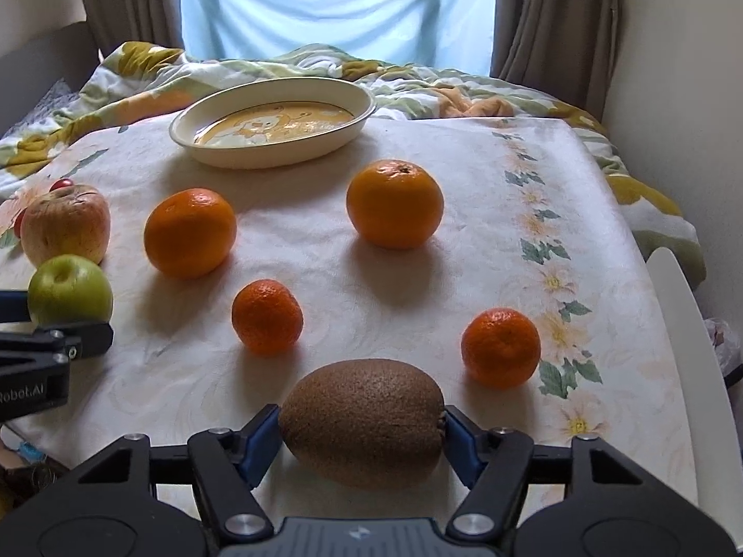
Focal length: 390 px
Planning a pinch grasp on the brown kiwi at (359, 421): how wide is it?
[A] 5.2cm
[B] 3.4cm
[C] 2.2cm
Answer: [A] 5.2cm
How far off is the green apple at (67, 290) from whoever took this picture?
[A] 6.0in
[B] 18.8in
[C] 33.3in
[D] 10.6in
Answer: [A] 6.0in
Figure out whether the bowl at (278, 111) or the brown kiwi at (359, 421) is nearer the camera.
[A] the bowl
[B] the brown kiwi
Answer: [B] the brown kiwi
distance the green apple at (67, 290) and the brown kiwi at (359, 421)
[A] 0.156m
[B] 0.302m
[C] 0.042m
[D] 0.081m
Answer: [A] 0.156m
